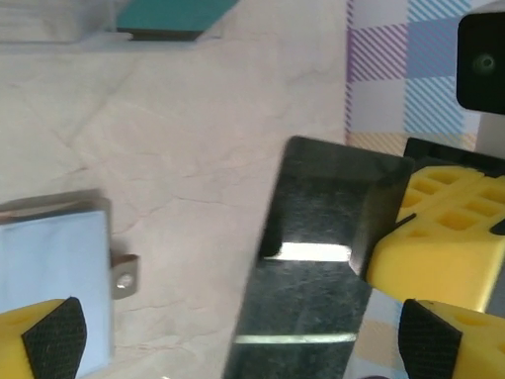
**how far forward along the tool axis is the teal credit card at [175, 12] relative to the finger tips
[centimeters]**
18.0

**the move, not forward, that aims the claw at the teal credit card at [175, 12], in centimeters? Count right and up as positive.**
-3.8, 5.8

**I'm aiming for the grey-blue card holder at [32, 266]: left or right from here?**
left

